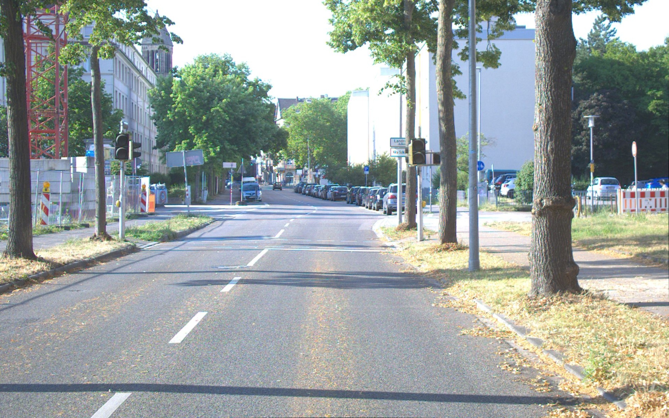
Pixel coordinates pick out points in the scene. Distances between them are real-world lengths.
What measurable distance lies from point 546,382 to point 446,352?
6.35 ft

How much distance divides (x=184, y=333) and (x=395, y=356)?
2.64m

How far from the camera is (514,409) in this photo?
27.8 ft

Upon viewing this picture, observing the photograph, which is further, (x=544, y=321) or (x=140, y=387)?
(x=544, y=321)

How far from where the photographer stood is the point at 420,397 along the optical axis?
8.89m

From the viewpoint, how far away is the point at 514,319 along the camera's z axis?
1370 centimetres

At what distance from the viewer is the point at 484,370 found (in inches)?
407

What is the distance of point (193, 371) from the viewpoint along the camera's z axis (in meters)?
10.0

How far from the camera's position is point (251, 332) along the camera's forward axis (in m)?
12.8

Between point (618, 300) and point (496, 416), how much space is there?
7.42m

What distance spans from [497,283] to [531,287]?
1139mm

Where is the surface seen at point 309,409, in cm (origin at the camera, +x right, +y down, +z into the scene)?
(-16, 141, 826)

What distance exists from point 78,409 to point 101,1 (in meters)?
17.2

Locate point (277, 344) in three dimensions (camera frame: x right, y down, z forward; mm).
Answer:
(-544, 1371, 11804)

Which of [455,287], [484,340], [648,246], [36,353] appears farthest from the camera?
[648,246]

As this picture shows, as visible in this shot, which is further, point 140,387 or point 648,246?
point 648,246

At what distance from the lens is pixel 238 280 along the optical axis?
19890 mm

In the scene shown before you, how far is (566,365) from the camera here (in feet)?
34.0

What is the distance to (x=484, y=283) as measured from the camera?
18.6 m

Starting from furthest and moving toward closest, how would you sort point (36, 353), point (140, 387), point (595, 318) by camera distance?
point (595, 318) → point (36, 353) → point (140, 387)

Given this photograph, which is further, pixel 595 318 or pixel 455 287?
pixel 455 287

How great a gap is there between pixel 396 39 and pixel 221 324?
27.6 metres

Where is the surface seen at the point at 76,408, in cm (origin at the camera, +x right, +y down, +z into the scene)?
(-177, 140, 825)
